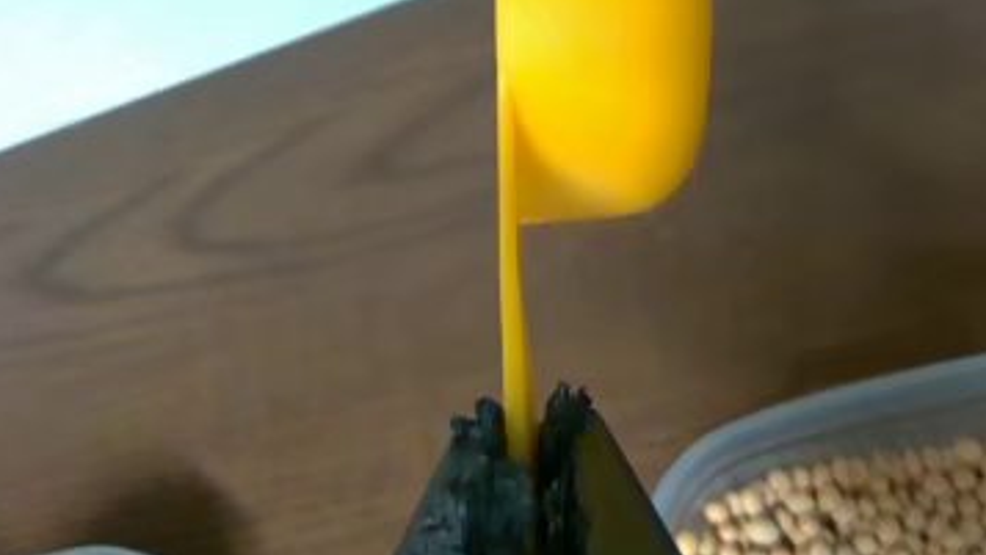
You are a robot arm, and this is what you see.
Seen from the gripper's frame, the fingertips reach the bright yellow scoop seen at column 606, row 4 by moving 1.2 cm right, 4.3 cm up and 4.2 cm forward.
